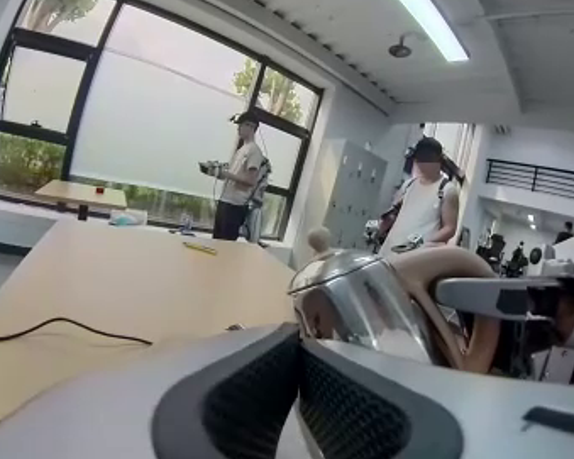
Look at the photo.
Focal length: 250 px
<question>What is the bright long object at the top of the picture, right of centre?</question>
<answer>It is a ceiling light.</answer>
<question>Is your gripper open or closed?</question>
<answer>Closed, or nearly so</answer>
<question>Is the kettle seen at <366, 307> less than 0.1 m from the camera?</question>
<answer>no</answer>
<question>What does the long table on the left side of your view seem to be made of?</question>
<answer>Light-coloured wood or laminate</answer>
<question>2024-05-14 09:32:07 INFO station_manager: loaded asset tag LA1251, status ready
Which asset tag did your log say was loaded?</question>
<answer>The log says asset tag LA1251 was loaded.</answer>
